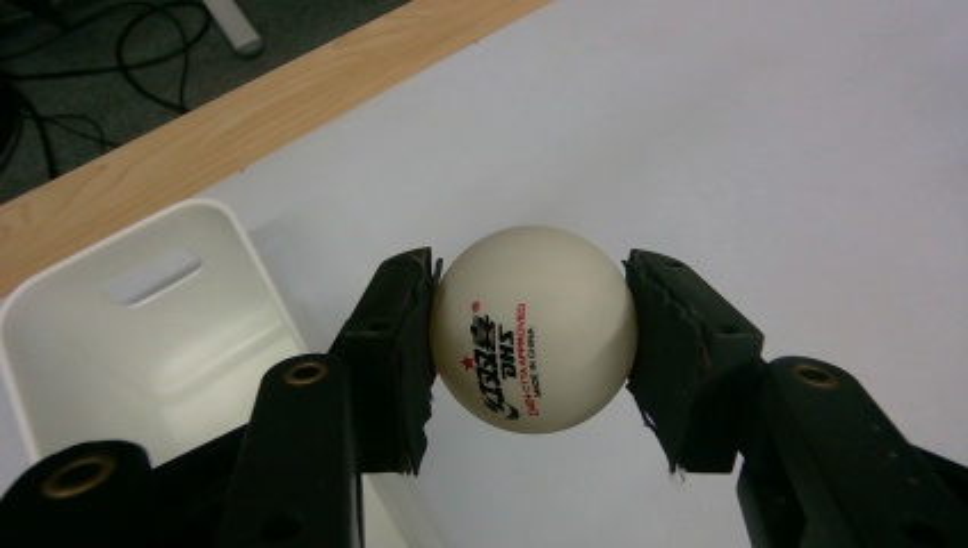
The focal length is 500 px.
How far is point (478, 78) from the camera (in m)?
0.371
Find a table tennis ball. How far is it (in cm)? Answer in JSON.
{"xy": [533, 313], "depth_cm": 8.4}
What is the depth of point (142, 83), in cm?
125.8
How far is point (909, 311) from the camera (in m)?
0.286
